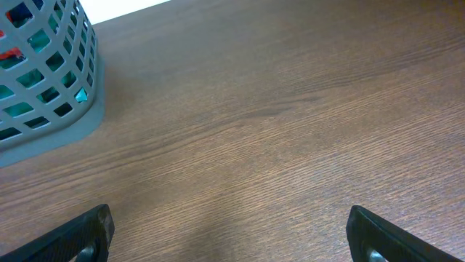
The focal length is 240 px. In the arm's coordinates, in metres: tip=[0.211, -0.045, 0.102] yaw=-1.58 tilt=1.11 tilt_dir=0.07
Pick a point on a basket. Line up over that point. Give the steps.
Basket: at (51, 66)
Where the gripper would land: below the picture
Offset right in the picture: about -0.186 m
Offset up in the picture: about 0.163 m
Picture right, in the arm's axes = (cos(yaw), sin(yaw)) = (cos(-1.58), sin(-1.58)) = (-0.009, -1.000)
Picture up, in the arm's axes = (-sin(yaw), cos(yaw)) = (1.000, -0.009)
Move = offset right * picture right + offset up * picture up = -0.186 * (-0.009, -1.000) + 0.163 * (1.000, -0.009) = (0.165, 0.185) m
New position = tip + move = (0.211, -0.045) + (0.165, 0.185) = (0.376, 0.140) m
Length of the move = sqrt(0.165^2 + 0.185^2) = 0.248 m
Lined up to begin with (within 0.02 m)? 0.248 >= 0.02, so no
